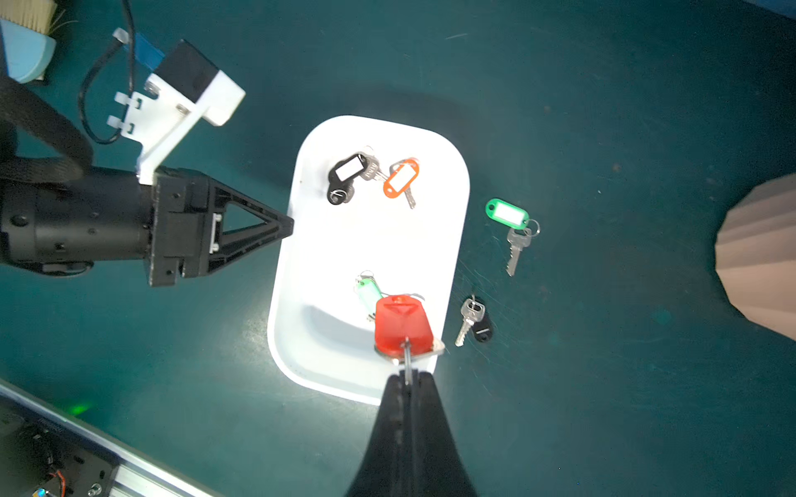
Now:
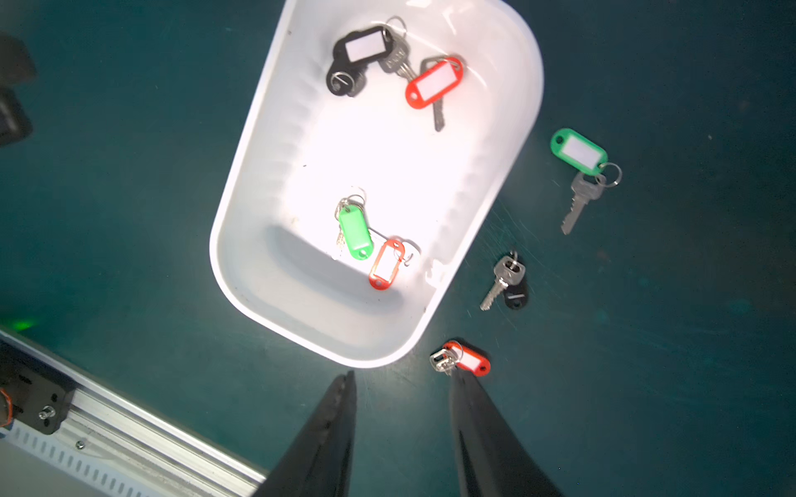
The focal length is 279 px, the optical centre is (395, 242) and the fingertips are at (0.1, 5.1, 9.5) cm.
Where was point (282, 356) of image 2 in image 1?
[297, 410]
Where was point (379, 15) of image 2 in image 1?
[354, 148]
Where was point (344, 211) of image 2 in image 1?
[360, 285]
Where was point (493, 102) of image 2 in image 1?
[443, 182]
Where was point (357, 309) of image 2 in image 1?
[374, 360]
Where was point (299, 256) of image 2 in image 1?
[324, 327]
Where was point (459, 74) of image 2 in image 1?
[416, 169]
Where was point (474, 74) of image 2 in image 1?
[427, 168]
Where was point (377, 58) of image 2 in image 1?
[358, 173]
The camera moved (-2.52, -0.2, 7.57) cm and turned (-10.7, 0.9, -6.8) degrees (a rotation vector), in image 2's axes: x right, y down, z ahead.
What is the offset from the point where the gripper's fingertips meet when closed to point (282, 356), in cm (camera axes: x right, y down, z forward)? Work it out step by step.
In image 1: (297, 410)
Lens distortion: small, but non-square pixels can throw off triangulation
Depth by eye ≈ 28.6 cm
Right of the camera ≈ -11.6 cm
Down from the camera ≈ 11.0 cm
From the fingertips = (right, down, depth) - fingertips = (-11.6, 11.0, 28.6) - (0.1, 5.1, 9.5) = (-11.7, 5.9, 19.1) cm
Between the fingers? no
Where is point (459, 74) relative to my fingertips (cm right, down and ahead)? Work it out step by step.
In image 1: (416, 169)
Lens distortion: small, but non-square pixels can throw off triangulation
Depth by eye ≈ 21.7 cm
Right of the camera ≈ 4.9 cm
Down from the camera ≈ -12.2 cm
From the fingertips = (right, down, depth) - fingertips = (4.9, -12.2, 21.7) - (0.1, 5.1, 9.5) = (4.8, -17.3, 12.2) cm
Between the fingers? no
